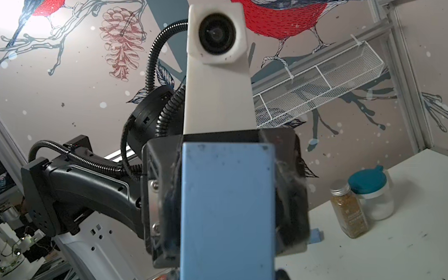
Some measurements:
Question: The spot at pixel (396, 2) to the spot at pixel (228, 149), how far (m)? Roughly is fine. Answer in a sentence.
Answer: From the spot at pixel (396, 2) to the spot at pixel (228, 149) it is 0.82m.

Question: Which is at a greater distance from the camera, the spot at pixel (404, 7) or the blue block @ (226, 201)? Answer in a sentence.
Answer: Ranking the spot at pixel (404, 7) and the blue block @ (226, 201) by depth, the farther comes out as the spot at pixel (404, 7).

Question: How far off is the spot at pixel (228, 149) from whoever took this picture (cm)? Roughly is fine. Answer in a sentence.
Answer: The estimated depth of the spot at pixel (228, 149) from the camera is 9cm.

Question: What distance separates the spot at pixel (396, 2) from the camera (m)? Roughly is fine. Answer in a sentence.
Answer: Seen from the camera, the spot at pixel (396, 2) lies at a depth of 0.70m.

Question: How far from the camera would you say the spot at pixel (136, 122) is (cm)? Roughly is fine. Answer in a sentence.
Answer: From the viewpoint of this photo, the spot at pixel (136, 122) is 26cm away.

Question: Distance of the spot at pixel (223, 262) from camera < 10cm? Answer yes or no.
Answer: yes

